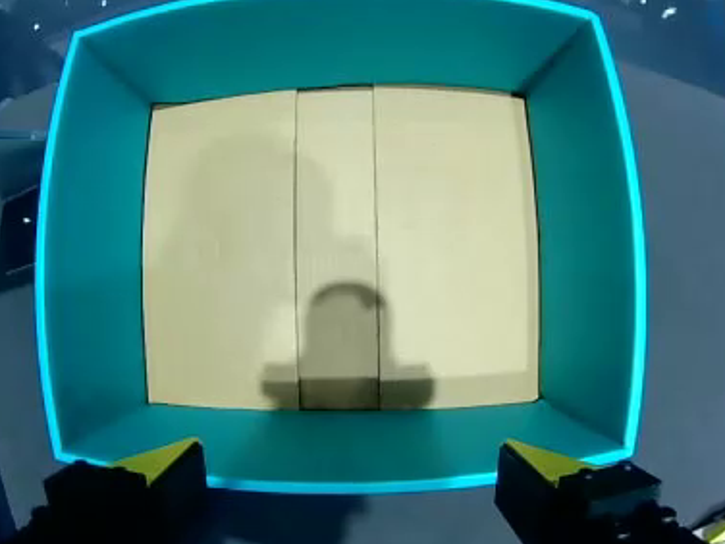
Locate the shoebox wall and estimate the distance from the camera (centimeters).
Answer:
(93, 224), 25.7 centimeters

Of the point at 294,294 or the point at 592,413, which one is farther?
the point at 294,294

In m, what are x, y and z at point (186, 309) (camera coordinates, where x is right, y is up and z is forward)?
(-0.154, -0.031, 0.332)

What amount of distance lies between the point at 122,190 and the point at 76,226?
0.246ft

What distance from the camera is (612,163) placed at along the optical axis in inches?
8.66

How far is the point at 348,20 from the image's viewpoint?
24.3cm

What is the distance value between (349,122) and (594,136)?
201mm

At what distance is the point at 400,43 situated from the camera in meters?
0.273

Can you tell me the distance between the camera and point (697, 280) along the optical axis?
0.345 m

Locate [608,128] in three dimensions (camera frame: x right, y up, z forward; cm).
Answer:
(15.7, 9.6, 21.8)

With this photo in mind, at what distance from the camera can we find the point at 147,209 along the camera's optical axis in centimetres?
33.5

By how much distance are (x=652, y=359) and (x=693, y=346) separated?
2.74 inches

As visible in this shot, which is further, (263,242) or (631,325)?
(263,242)

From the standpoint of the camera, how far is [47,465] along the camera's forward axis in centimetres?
32.1

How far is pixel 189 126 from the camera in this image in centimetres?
33.8

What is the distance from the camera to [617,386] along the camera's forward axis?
21.4 cm

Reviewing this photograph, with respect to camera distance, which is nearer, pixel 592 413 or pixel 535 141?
pixel 592 413

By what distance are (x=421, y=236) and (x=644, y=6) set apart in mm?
474
